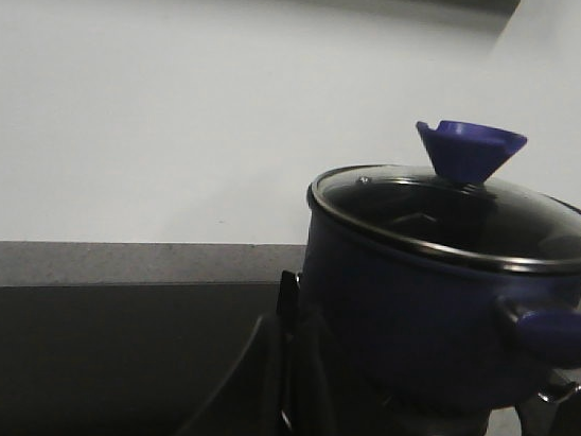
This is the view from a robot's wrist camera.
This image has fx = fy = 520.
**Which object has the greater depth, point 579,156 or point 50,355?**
point 579,156

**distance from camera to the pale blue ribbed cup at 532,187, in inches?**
Not in the image.

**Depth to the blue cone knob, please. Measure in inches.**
10.8

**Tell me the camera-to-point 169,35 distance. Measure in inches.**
19.1

